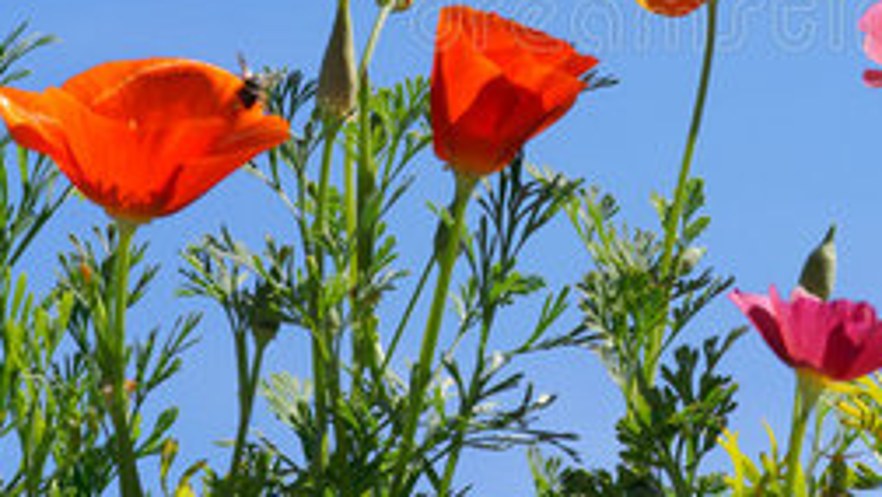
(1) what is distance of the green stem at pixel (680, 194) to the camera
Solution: Around 61.5 centimetres.
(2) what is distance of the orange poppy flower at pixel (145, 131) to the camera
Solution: Around 61.6 centimetres.
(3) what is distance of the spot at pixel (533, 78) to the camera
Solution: Around 60.4 centimetres.
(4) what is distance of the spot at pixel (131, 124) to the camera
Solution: Around 61.4 centimetres.
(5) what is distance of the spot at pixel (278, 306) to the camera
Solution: Around 62.6 centimetres.
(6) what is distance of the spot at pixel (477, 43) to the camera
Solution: Around 60.7 centimetres.
